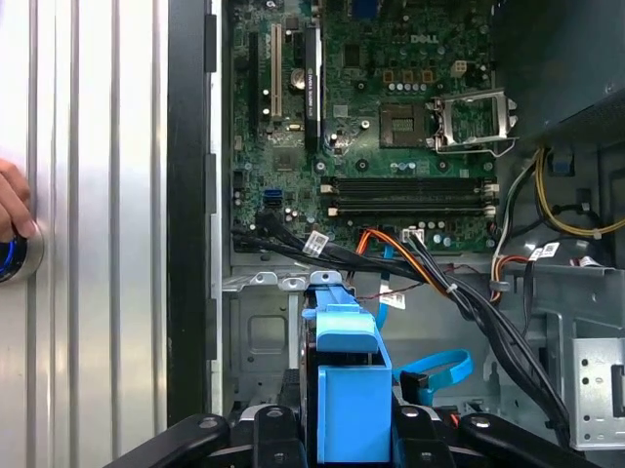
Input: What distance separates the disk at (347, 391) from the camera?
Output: about 10.9 cm
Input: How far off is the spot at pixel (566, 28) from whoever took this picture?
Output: about 27.1 cm
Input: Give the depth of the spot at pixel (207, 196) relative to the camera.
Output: about 20.2 cm
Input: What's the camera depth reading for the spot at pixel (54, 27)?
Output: about 37.9 cm
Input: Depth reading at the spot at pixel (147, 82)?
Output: about 37.8 cm
